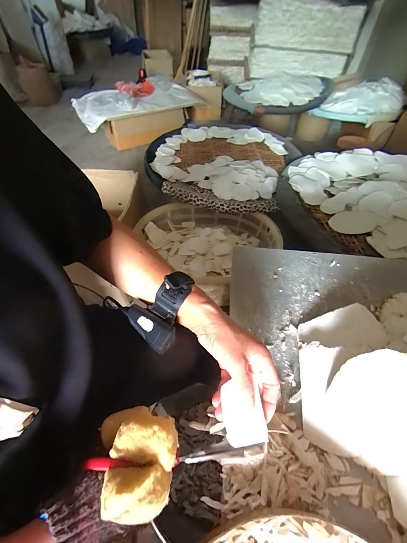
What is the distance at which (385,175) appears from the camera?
1.106 m

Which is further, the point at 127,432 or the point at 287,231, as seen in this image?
the point at 287,231

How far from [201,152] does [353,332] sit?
57.10 inches

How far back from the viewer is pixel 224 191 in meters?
1.184

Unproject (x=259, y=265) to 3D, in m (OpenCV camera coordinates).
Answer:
(0.116, -0.012, 0.498)

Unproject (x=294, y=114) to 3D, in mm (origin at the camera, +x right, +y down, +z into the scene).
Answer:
(811, -1399, 2135)

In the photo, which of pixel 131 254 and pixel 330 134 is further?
pixel 330 134

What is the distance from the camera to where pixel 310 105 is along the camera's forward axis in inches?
75.67

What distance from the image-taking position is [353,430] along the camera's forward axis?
0.967 ft

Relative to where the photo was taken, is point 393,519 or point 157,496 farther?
point 393,519

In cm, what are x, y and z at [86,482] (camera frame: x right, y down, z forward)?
(-10.7, 19.2, 21.9)

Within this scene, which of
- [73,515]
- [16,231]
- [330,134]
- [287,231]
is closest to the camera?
[16,231]

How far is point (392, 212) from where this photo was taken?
90.6 cm

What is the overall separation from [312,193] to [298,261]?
799 mm

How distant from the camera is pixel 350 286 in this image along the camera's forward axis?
1.517 feet

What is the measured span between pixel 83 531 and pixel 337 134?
257.5 cm

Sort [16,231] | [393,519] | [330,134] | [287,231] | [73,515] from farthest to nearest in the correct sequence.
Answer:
[330,134] → [287,231] → [393,519] → [73,515] → [16,231]

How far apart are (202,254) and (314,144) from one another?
6.764 feet

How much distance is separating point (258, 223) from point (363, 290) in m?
0.682

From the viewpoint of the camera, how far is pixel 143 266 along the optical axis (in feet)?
1.038

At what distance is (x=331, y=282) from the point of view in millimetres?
467

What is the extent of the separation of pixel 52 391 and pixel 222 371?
197mm

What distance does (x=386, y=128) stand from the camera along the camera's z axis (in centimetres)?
157.7
